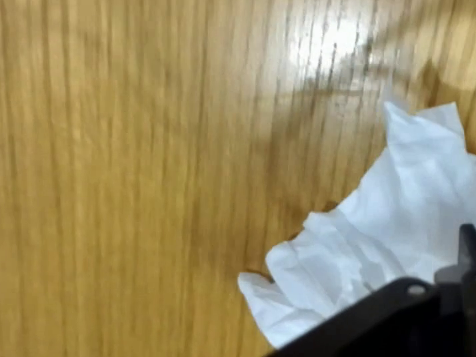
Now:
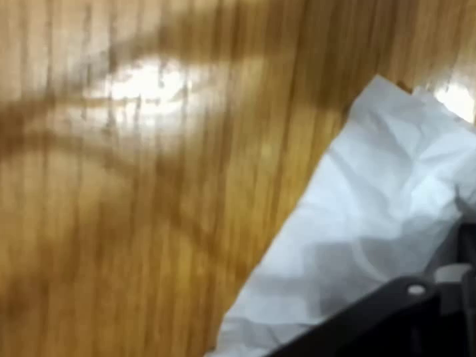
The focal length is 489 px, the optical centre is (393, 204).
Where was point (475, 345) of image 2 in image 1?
on the gripper
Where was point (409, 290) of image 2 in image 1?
on the gripper
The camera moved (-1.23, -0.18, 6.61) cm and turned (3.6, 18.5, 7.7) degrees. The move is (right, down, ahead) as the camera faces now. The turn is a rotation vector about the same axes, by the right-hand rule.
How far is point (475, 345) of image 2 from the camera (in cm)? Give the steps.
Same point in image 1: it moves with the camera, so can't triangulate
Depth: about 9.3 cm
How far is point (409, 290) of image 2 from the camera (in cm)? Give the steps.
Same point in image 1: it moves with the camera, so can't triangulate
Depth: about 11.9 cm
